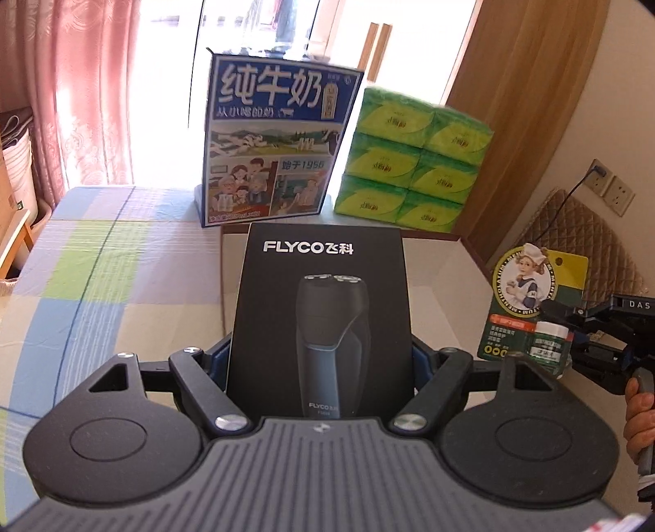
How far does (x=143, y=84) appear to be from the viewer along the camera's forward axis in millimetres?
994

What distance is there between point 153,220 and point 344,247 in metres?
0.452

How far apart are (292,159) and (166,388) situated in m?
0.431

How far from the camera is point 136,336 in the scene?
31.5 cm

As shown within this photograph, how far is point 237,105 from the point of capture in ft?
1.169

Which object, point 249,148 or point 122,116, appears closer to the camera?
point 249,148

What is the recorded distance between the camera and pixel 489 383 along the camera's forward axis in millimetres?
80

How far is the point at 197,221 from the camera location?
0.489m

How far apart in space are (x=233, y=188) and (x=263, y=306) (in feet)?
1.226

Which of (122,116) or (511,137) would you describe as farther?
(122,116)

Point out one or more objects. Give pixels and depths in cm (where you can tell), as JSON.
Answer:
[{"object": "open cardboard box", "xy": [446, 278], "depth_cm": 45.7}, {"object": "carded balm pack", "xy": [532, 295], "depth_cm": 24.7}, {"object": "black FLYCO shaver box", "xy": [321, 311]}, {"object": "blue milk carton", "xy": [278, 147], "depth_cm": 43.6}, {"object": "checked tablecloth", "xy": [82, 266], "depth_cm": 35.4}]

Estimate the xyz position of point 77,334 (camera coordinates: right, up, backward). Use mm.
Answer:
(-312, -93, -284)

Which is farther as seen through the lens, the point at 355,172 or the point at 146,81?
the point at 146,81

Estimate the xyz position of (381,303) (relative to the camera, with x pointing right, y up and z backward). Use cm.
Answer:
(2.4, -1.7, -12.3)

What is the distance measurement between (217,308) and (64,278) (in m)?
0.250

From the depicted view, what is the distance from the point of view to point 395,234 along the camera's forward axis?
0.453ft

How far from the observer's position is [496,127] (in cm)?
61.1

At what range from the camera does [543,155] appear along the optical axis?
2.325 feet
